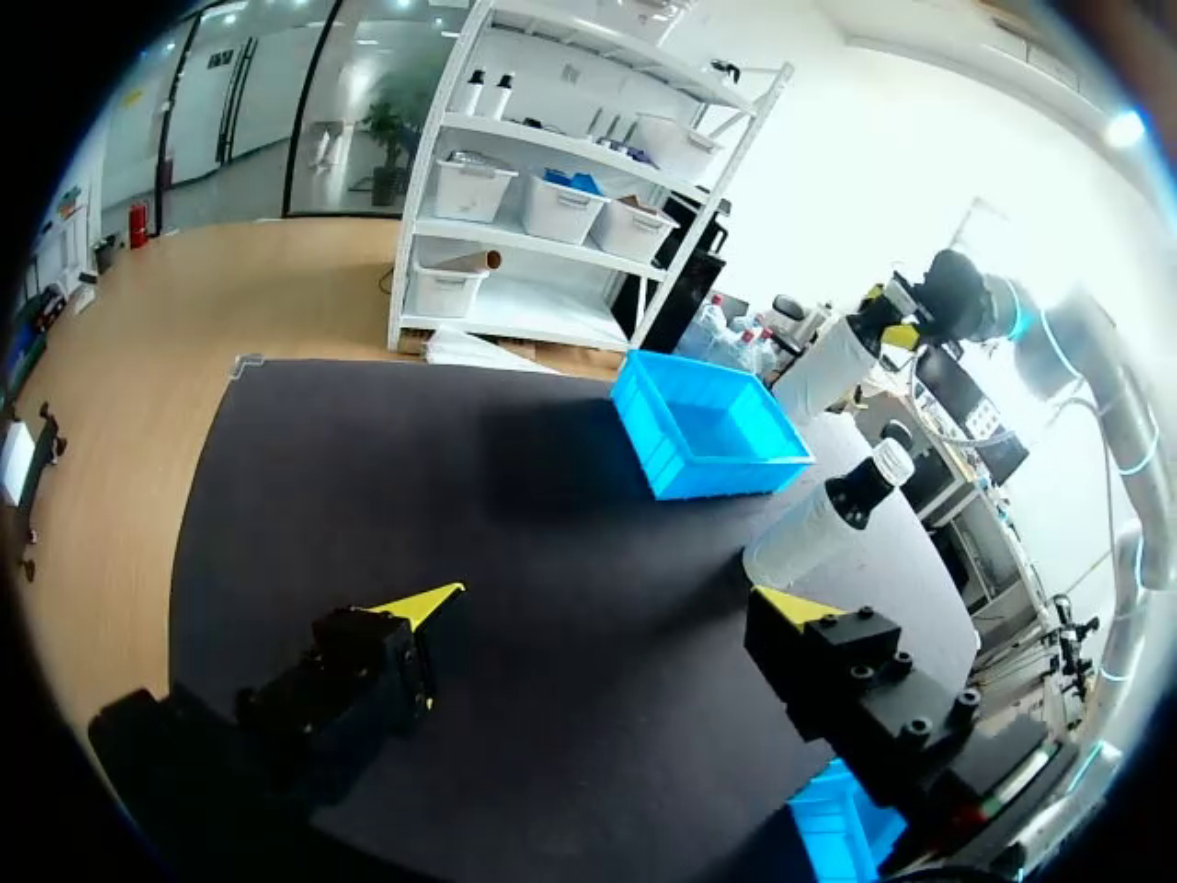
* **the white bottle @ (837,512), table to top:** 19.1 centimetres
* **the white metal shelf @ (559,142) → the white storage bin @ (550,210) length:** 27.3 centimetres
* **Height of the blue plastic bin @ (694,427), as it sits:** 7.4 centimetres
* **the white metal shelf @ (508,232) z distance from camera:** 123.0 centimetres
